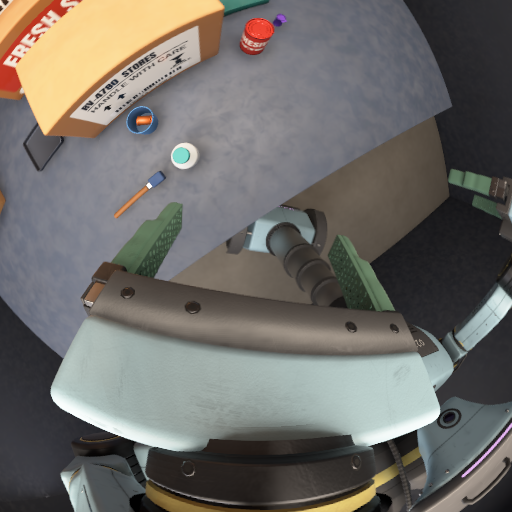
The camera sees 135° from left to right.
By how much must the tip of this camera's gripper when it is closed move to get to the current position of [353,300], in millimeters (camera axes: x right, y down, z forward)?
(53, 44, -37)

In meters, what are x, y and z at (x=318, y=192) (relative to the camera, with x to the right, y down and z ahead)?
(0.439, -0.446, 1.443)

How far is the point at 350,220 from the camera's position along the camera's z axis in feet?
5.227

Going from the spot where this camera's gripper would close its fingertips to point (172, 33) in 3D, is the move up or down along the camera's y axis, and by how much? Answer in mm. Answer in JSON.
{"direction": "up", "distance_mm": 321}

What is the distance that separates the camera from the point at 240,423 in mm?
36

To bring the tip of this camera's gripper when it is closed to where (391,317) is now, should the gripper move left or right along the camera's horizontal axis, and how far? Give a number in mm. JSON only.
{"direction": "right", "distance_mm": 50}

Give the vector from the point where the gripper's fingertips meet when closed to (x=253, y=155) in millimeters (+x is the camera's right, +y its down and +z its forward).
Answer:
(-9, -220, 328)

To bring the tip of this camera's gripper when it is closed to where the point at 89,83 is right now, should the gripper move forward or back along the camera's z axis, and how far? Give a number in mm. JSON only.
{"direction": "forward", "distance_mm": 34}

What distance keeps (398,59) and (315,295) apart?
0.869 metres

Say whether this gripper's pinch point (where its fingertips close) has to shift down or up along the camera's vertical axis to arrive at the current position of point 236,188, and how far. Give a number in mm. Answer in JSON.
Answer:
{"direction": "up", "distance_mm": 145}

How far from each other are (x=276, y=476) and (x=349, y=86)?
2.267ft

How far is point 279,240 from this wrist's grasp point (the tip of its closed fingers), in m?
0.853

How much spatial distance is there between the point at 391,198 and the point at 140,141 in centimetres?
186.9

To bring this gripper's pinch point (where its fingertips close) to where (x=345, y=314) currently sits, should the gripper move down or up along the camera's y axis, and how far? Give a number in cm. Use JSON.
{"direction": "down", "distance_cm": 3.8}

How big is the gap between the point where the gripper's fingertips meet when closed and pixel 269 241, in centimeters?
95.2

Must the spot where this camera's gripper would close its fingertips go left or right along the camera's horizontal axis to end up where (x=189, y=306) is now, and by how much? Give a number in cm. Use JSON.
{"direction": "left", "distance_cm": 2.2}

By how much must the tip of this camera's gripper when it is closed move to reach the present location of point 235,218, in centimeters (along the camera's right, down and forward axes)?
(-5.4, -7.6, 38.8)

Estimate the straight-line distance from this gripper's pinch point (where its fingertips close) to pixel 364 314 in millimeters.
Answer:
97

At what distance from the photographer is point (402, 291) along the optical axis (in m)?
1.417

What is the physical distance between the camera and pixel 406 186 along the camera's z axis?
1.562 metres
